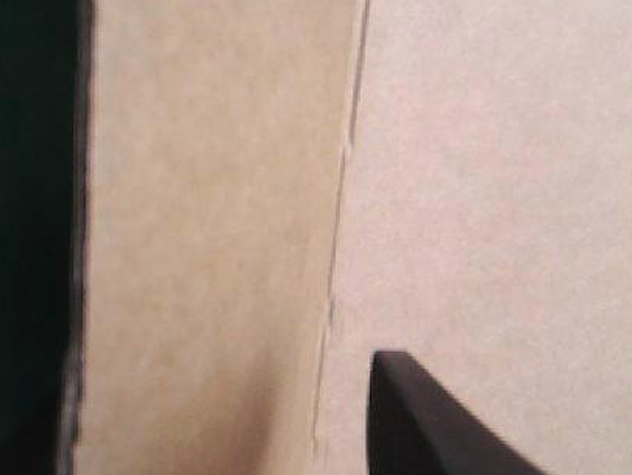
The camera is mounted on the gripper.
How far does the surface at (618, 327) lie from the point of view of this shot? Roughly 21.8 centimeters
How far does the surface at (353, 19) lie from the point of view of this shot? Roughly 15.1 centimeters
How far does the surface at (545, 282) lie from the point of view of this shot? Roughly 20.0 centimeters
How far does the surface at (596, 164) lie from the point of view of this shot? Roughly 19.7 centimeters
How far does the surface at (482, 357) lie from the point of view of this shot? Roughly 19.8 centimeters
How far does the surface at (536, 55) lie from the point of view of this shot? Roughly 17.8 centimeters
